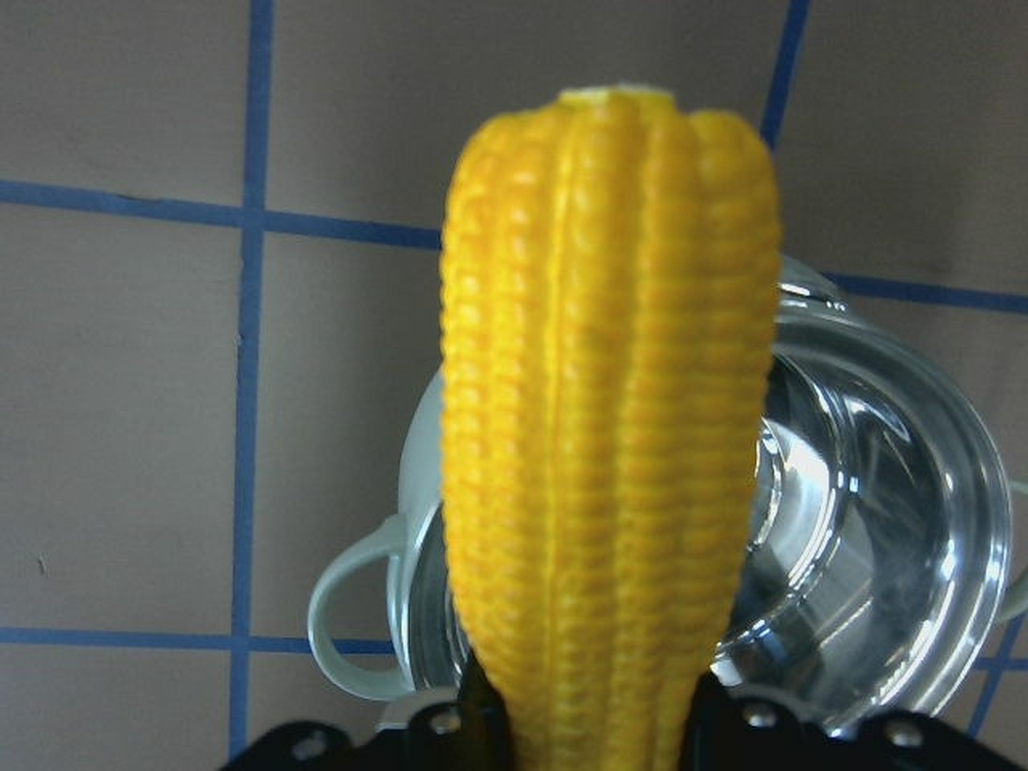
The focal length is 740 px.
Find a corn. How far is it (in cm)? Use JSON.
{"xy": [612, 233], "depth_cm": 8.9}
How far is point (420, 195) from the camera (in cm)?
35.0
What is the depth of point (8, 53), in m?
0.31
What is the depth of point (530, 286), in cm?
9.4
